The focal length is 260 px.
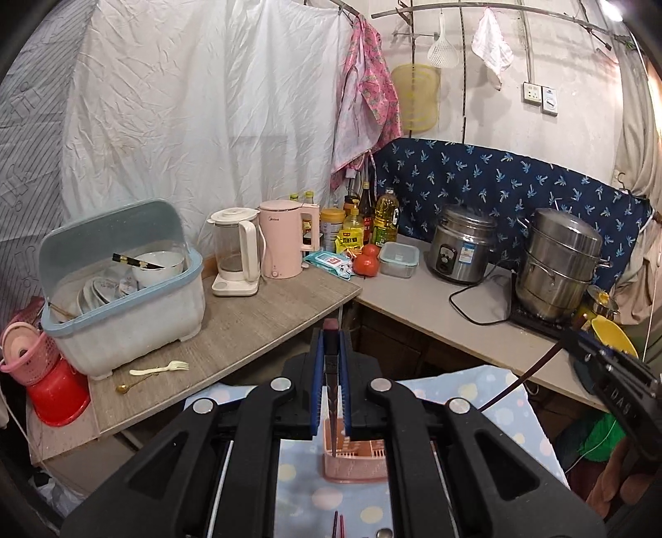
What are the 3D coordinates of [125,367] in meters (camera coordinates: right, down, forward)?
(-0.462, 0.222, 0.401)

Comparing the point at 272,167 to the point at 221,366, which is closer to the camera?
the point at 221,366

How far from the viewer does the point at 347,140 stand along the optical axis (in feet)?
3.471

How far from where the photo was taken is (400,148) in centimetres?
112.6

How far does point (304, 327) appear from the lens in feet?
2.061

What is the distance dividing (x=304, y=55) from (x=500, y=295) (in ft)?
3.995

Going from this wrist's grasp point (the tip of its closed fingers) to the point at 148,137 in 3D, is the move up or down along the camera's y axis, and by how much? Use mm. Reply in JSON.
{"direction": "up", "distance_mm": 380}

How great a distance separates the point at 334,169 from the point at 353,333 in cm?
72.0

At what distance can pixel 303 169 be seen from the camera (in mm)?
979

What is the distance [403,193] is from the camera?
123.5 centimetres

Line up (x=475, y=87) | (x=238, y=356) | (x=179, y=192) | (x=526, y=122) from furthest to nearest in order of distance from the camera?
(x=475, y=87)
(x=526, y=122)
(x=179, y=192)
(x=238, y=356)

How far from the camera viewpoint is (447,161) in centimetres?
99.7

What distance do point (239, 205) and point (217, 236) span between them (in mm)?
145

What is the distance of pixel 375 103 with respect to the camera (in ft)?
3.163

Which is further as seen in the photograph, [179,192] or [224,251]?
[224,251]

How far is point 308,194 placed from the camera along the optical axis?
39.59 inches

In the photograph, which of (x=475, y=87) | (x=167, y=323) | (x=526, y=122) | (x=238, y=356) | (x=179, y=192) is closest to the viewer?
(x=167, y=323)

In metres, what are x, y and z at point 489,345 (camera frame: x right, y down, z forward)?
(0.440, 0.213, 0.588)

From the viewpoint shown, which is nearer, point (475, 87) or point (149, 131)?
point (149, 131)

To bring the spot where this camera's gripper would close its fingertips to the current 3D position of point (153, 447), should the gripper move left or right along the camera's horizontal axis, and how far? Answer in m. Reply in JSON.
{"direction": "left", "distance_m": 0.044}

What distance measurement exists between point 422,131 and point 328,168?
0.545 metres

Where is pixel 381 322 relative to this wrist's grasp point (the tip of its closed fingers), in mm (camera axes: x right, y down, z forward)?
(189, 165, 795)

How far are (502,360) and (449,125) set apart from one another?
106.3cm

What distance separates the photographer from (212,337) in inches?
21.50

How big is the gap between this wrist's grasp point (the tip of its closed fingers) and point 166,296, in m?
0.439

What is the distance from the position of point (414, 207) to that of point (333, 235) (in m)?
0.507

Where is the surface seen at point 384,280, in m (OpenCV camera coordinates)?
(0.189, 0.041, 0.897)
